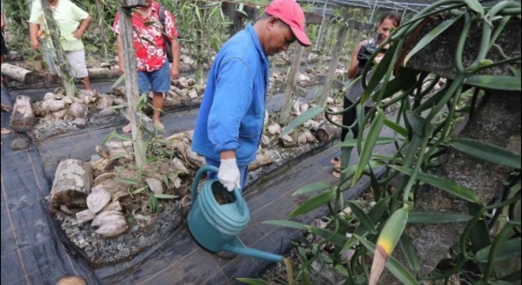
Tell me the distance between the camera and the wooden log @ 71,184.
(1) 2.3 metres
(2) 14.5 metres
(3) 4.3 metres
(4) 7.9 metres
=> (1) 2.3 metres
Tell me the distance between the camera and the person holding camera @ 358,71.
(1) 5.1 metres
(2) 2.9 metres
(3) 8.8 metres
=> (2) 2.9 metres
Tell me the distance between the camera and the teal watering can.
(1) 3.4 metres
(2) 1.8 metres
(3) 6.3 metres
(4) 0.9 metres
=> (2) 1.8 metres
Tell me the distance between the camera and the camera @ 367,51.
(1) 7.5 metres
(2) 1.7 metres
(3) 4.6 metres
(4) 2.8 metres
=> (4) 2.8 metres
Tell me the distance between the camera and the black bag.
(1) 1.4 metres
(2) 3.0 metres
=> (2) 3.0 metres
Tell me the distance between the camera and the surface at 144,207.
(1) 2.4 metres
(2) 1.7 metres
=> (1) 2.4 metres
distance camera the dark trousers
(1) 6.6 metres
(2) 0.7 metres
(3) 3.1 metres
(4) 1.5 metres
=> (3) 3.1 metres
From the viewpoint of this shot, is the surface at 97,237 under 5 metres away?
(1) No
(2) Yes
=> (2) Yes
